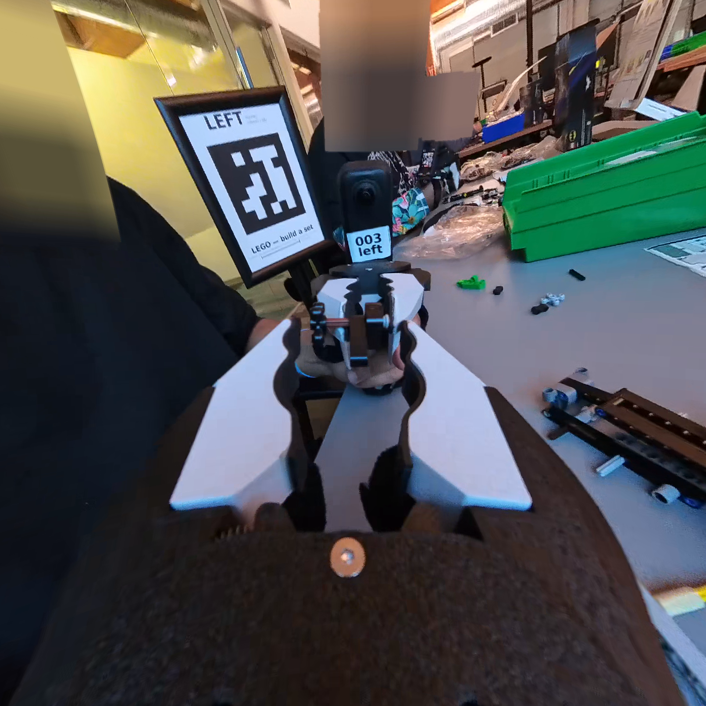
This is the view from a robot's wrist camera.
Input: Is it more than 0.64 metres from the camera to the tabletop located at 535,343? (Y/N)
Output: N
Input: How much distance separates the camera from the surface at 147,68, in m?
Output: 2.034 metres
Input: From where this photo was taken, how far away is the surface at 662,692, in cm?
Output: 4.0 centimetres
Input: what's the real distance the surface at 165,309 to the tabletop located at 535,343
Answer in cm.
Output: 39.0 centimetres
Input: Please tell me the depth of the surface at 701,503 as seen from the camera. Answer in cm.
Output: 14.8 centimetres
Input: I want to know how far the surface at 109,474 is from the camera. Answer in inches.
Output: 9.2 inches
